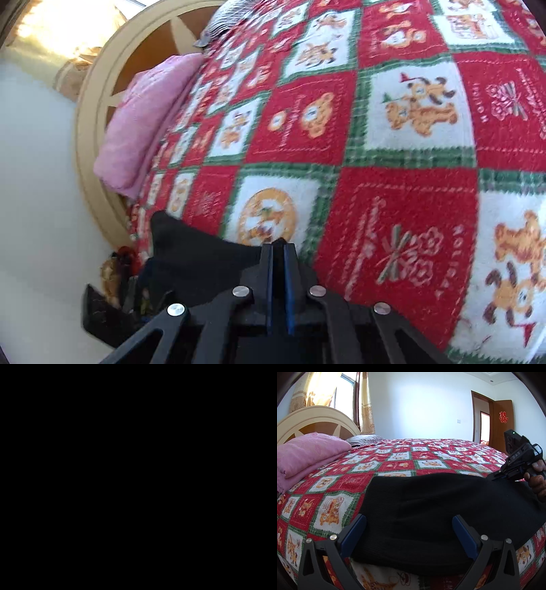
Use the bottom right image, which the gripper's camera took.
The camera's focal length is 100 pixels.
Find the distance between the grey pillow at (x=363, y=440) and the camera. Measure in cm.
Approximately 97 cm.

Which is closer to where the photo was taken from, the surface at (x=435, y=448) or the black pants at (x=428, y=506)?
The black pants at (x=428, y=506), by the look of it.

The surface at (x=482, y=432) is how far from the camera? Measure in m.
Close to 3.29 m.

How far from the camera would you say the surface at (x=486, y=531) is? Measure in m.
I'd estimate 0.09 m.

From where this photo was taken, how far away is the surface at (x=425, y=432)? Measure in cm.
It's roughly 211 cm from the lens.

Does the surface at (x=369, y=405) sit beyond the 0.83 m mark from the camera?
yes

